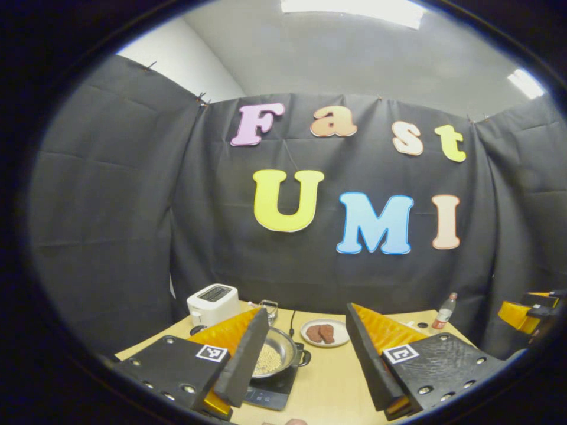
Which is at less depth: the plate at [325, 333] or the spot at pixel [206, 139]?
plate at [325, 333]
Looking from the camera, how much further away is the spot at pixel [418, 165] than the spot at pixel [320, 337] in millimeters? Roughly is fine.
201
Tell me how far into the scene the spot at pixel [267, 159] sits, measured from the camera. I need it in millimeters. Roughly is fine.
918
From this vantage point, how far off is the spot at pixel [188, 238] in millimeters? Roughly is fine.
995
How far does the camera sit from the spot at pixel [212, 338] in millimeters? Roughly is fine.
82
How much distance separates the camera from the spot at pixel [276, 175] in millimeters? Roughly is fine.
899
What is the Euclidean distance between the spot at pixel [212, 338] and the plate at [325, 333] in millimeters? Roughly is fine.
694
